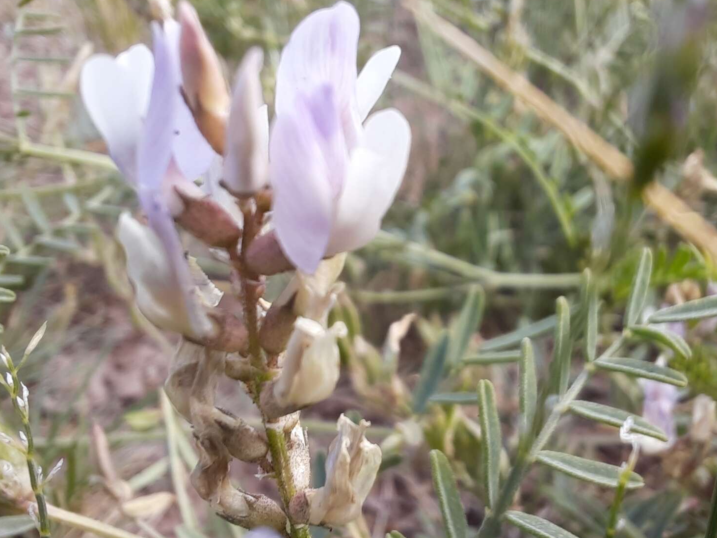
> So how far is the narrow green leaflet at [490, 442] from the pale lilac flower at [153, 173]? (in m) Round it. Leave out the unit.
0.04
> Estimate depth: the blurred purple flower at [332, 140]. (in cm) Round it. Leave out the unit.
6
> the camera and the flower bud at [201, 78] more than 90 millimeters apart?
No
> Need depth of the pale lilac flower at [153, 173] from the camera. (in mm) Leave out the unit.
55
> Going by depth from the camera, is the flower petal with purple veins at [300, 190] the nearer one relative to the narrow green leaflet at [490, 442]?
Yes
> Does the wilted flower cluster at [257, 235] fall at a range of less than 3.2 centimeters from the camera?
No
